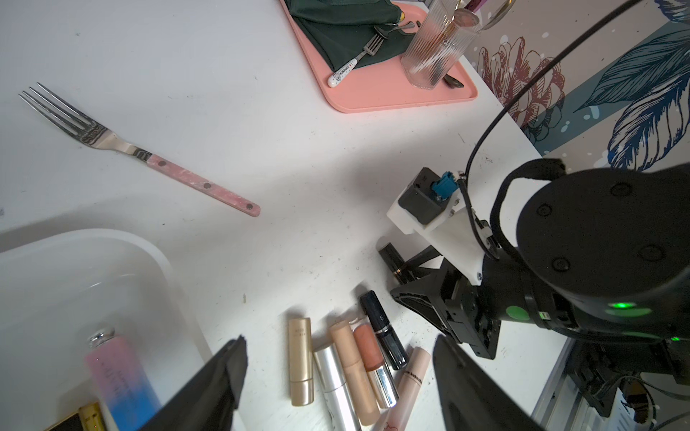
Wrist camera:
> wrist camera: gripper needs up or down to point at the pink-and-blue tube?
To aim directly at the pink-and-blue tube, the end effector must shift, in its own camera frame, down.
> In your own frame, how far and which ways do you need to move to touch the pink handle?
The fingertips will meet the pink handle after a gripper-frame move of 18.8 centimetres left, 2.1 centimetres up and 17.1 centimetres forward.
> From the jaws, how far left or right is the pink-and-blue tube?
Centering the tool tip on the pink-and-blue tube calls for a sideways translation of 15.2 centimetres left.
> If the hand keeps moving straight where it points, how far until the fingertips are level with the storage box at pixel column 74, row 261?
Along the tool axis, the storage box sits beyond the tool tip by 7.2 centimetres.
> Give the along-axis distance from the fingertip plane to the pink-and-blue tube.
The forward offset of the pink-and-blue tube from the gripper's fingertips along the tool axis is 3.8 centimetres.
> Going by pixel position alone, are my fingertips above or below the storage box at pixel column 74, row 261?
The fingertips appear below the storage box at pixel column 74, row 261 in the photo.
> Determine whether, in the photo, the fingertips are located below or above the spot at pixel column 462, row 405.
The fingertips appear above the spot at pixel column 462, row 405 in the photo.
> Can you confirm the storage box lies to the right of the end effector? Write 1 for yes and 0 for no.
0
